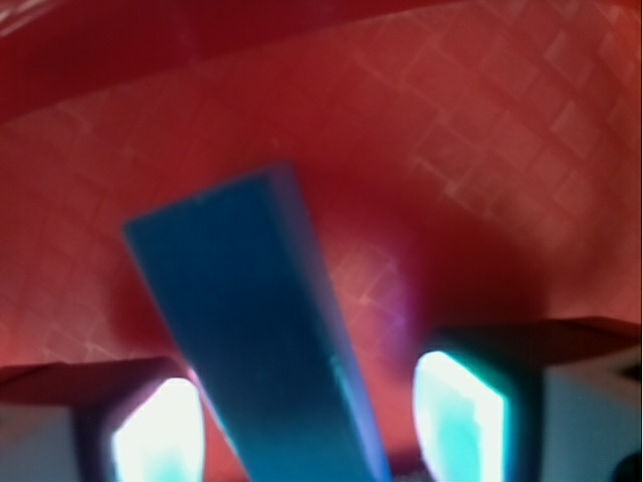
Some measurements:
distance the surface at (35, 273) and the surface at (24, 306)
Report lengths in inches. Estimated: 0.4 inches.
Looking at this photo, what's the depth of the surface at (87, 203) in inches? I'd say 2.3 inches.
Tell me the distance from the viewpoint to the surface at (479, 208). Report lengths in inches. Looks like 2.3 inches.
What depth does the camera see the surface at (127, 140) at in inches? It's 2.1 inches away.
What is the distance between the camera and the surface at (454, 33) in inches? Around 1.9 inches.
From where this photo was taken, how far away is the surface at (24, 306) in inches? 2.6 inches or so.
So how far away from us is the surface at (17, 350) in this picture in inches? That's 2.7 inches.
